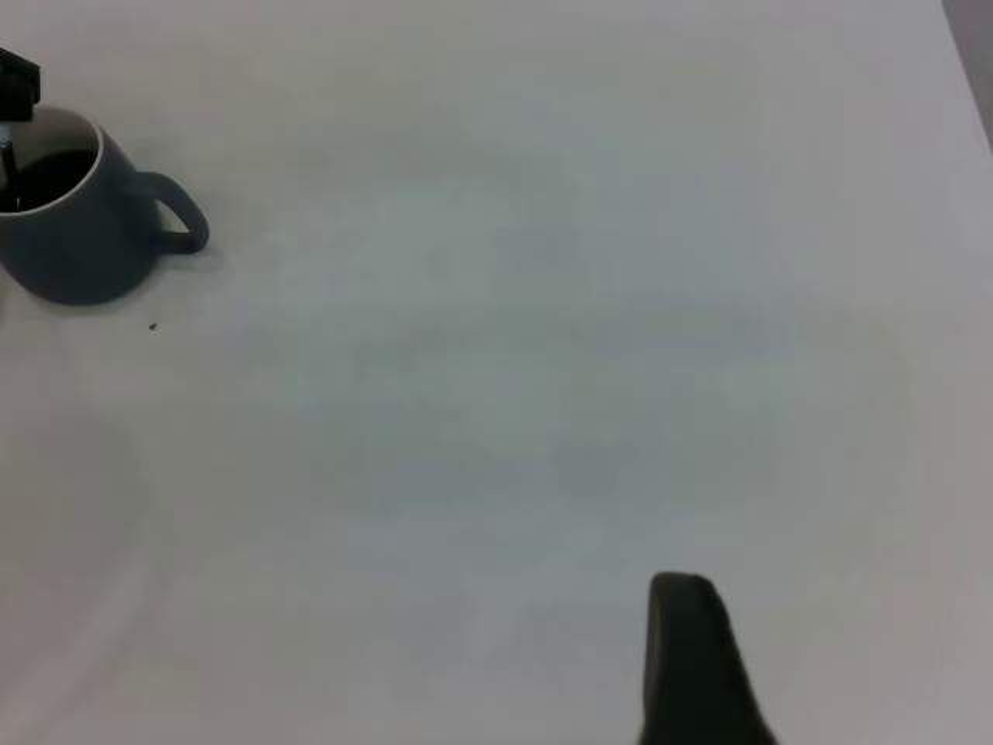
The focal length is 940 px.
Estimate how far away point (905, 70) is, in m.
0.644
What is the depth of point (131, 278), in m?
0.568
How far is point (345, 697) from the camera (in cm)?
44.8
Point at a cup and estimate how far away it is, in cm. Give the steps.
Pixel: (84, 247)
Opposite edges: (31, 292), (128, 159)
Span in the image = √((128 − 31)² + (292 − 159)²) = 165 px
True span ≈ 9.6 cm
Depth = focal length × true span / span in the image = 940 × 9.6 / 165 = 54.7 cm
